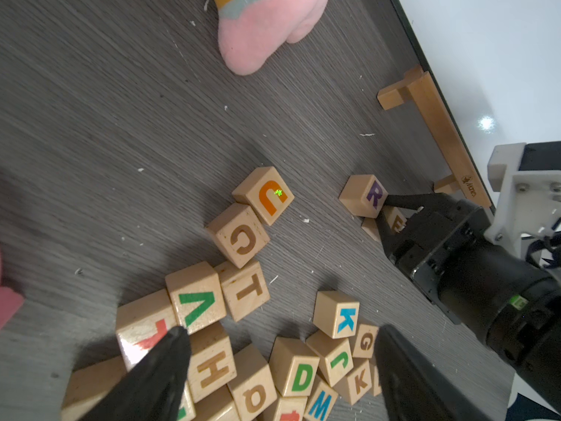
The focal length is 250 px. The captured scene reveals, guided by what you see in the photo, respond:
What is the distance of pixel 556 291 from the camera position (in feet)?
0.46

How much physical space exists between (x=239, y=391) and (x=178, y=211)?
0.12 m

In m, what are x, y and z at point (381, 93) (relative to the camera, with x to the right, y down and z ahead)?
(0.110, -0.119, 0.270)

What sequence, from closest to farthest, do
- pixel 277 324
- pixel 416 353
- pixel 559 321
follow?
1. pixel 416 353
2. pixel 559 321
3. pixel 277 324

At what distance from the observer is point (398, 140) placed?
0.987ft

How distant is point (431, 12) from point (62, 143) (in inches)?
11.20

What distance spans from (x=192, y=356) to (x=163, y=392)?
0.08 m

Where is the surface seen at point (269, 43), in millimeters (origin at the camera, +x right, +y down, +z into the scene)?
(-7, -99, 154)

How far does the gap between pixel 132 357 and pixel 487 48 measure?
33.9 centimetres

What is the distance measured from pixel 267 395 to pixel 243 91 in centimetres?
21.3

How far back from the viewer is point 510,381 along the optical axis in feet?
1.85

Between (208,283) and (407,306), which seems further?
(407,306)

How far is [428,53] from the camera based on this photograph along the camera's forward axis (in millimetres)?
226

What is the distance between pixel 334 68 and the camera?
0.24 m

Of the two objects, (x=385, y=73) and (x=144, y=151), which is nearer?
(x=144, y=151)

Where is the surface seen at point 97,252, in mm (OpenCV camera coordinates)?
(-110, 23, 149)

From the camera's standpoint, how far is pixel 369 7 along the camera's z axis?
10.25 inches

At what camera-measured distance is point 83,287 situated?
147 millimetres

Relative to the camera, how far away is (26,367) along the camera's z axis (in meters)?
0.14

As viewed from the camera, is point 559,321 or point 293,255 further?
point 293,255

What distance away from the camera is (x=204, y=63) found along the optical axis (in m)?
0.17

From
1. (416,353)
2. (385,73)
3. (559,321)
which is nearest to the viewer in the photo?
(416,353)

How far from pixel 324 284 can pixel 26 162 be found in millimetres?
234
